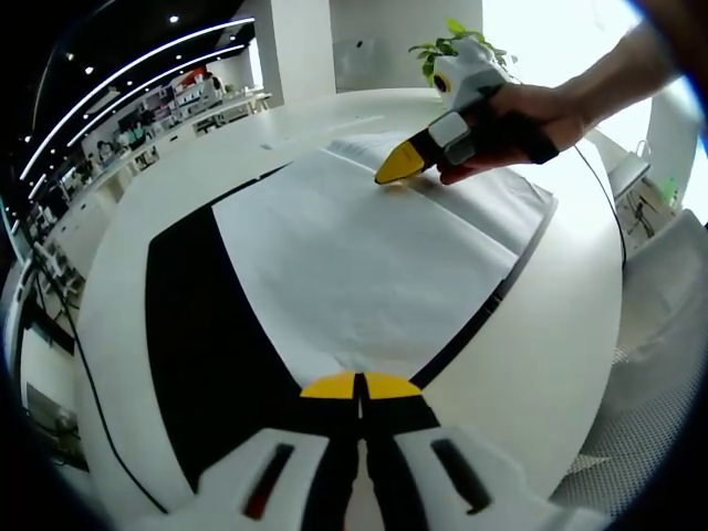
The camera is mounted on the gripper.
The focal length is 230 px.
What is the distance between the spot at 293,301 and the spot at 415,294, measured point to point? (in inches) I get 3.2 in.
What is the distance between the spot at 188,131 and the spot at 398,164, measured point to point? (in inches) I get 88.6 in.
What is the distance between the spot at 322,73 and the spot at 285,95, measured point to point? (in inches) I get 21.9 in.
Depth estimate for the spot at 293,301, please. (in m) It's roughly 0.155 m from the lens.
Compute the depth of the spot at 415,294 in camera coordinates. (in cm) 15.1 cm.
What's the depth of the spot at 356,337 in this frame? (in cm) About 13.5 cm from the camera.
